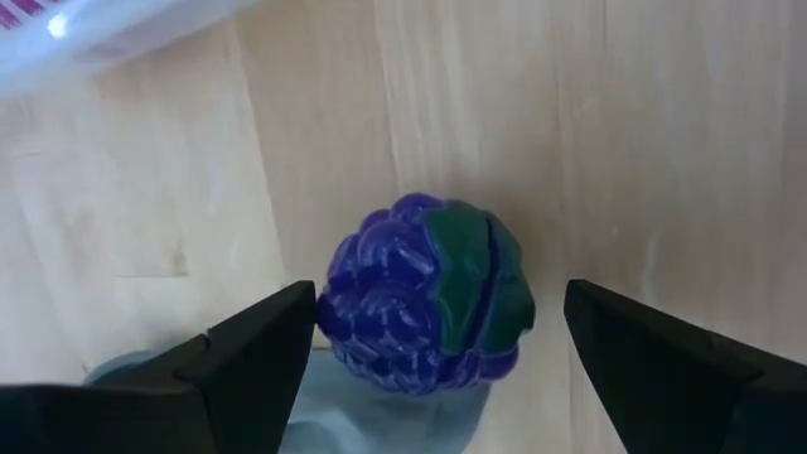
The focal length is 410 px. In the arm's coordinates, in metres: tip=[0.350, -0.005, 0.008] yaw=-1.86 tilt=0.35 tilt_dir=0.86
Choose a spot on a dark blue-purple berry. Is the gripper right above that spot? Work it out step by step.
Dark blue-purple berry: at (425, 304)
Going straight down, the gripper lands at: (444, 301)
Error right in the image ≈ 0.003 m
Error up in the image ≈ 0.009 m
Image right, in the arm's axes = (cos(yaw), sin(yaw)) = (cos(-1.86), sin(-1.86)) = (-0.285, -0.958)
Image up, in the arm's axes = (-sin(yaw), cos(yaw)) = (0.958, -0.285)
Move = error right × image right + error up × image up = 0.003 × (-0.285, -0.958) + 0.009 × (0.958, -0.285) = (0.008, -0.005) m
Goal = tip + move = (0.350, -0.005) + (0.008, -0.005) = (0.358, -0.010) m
Length of the move = √(0.008² + (-0.005)²) = 0.009 m
Lined up (within 0.02 m)? 0.009 < 0.02, so yes
